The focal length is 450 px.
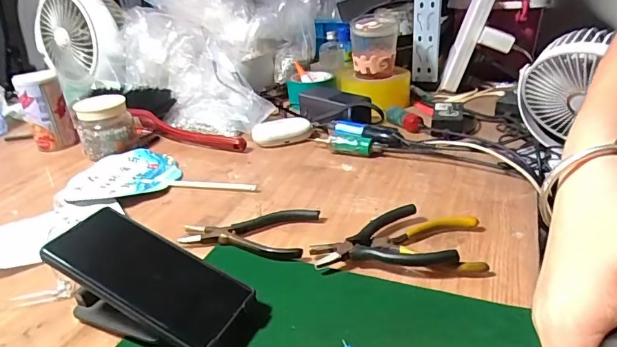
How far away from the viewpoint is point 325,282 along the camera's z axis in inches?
16.03

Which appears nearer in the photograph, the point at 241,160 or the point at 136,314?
the point at 136,314

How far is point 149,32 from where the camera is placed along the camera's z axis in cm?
84.8

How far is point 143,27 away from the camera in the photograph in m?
0.851

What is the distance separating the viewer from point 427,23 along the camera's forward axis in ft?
2.695

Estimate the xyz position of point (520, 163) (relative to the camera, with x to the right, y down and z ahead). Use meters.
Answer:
(0.259, -0.012, 0.550)

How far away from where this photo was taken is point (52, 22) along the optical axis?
96.2 centimetres

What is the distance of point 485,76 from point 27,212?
77.9 cm

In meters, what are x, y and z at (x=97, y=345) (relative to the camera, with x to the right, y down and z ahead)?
(-0.173, 0.141, 0.361)

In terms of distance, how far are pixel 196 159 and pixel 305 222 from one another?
26.3 centimetres

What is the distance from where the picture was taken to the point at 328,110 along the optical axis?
710mm

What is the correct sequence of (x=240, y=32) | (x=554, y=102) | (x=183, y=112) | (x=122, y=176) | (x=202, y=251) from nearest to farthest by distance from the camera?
(x=202, y=251) < (x=554, y=102) < (x=122, y=176) < (x=183, y=112) < (x=240, y=32)

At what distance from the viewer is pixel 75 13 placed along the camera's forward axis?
3.111ft

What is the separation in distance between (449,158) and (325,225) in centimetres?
21.2

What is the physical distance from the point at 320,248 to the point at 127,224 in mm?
178

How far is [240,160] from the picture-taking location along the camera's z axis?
2.149 feet

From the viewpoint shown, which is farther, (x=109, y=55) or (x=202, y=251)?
(x=109, y=55)

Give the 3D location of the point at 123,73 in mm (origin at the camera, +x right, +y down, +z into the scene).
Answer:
(-370, -199, 896)

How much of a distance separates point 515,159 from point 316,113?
301 millimetres

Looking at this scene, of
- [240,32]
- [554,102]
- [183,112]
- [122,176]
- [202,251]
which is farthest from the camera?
[240,32]

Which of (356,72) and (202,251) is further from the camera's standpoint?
(356,72)

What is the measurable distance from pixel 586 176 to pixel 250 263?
0.316 meters

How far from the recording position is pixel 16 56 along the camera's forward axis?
1.784m
